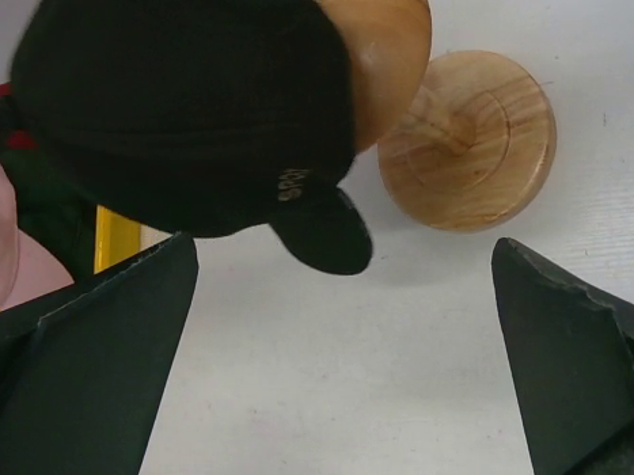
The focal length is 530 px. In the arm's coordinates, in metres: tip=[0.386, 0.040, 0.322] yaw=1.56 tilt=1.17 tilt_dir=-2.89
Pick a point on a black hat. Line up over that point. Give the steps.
Black hat: pixel (182, 101)
Where the gripper would land: (570, 283)
Error right in the image: about -0.084 m
Error up in the image: about 0.064 m
Image right, in the arm's axes = (cos(yaw), sin(yaw)) = (cos(1.56), sin(1.56)) = (0.011, 1.000)
Image up, in the arm's axes = (-sin(yaw), cos(yaw)) = (-1.000, 0.011)
Move = error right * image right + error up * image up = -0.084 * (0.011, 1.000) + 0.064 * (-1.000, 0.011) = (-0.065, -0.083) m
Target = tip + move = (0.386, 0.040) + (-0.065, -0.083) = (0.321, -0.043) m
Length of the move = sqrt((-0.065)^2 + (-0.083)^2) = 0.105 m
Lined up to begin with (within 0.02 m)? 0.105 >= 0.02, so no
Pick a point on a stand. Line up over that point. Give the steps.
Stand: pixel (467, 141)
Where the gripper would land: (570, 283)
Error right in the image: about -0.063 m
Error up in the image: about 0.112 m
Image right, in the arm's axes = (cos(yaw), sin(yaw)) = (cos(1.56), sin(1.56)) = (0.011, 1.000)
Image up, in the arm's axes = (-sin(yaw), cos(yaw)) = (-1.000, 0.011)
Move = error right * image right + error up * image up = -0.063 * (0.011, 1.000) + 0.112 * (-1.000, 0.011) = (-0.113, -0.062) m
Target = tip + move = (0.386, 0.040) + (-0.113, -0.062) = (0.273, -0.022) m
Length of the move = sqrt((-0.113)^2 + (-0.062)^2) = 0.129 m
Lined up to begin with (within 0.02 m)? 0.129 >= 0.02, so no
